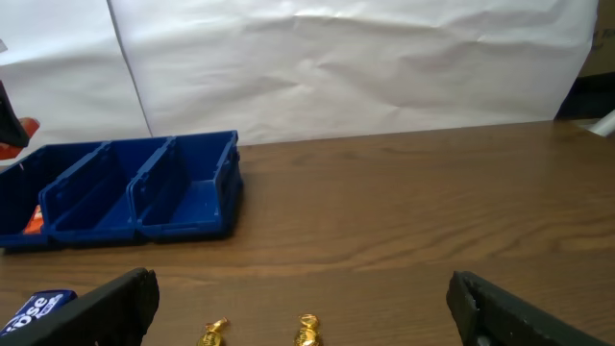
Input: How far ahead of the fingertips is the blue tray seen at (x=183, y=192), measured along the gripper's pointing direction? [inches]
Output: The blue tray seen at (x=183, y=192) is 12.7 inches ahead.
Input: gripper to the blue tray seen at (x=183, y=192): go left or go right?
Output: left
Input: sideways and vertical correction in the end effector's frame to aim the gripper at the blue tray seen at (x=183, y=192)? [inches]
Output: Aligning the claw with the blue tray seen at (x=183, y=192) in the tool frame takes 7.4 inches to the left and 6.6 inches down.
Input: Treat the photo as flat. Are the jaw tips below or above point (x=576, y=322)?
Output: In the photo, the jaw tips are above point (x=576, y=322).
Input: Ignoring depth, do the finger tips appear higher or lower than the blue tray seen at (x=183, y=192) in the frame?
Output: In the frame, the finger tips appear lower than the blue tray seen at (x=183, y=192).
